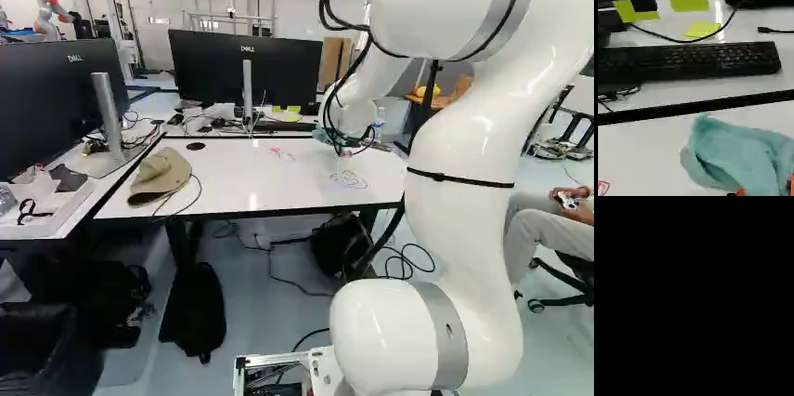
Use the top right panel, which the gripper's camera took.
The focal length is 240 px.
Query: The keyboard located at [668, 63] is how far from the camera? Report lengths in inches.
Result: 21in
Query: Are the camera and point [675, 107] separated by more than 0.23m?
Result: yes
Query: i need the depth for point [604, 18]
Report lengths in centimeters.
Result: 79cm
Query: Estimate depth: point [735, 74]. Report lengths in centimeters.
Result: 52cm
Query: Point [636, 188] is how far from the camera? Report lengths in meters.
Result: 0.37m
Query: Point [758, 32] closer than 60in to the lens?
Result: yes
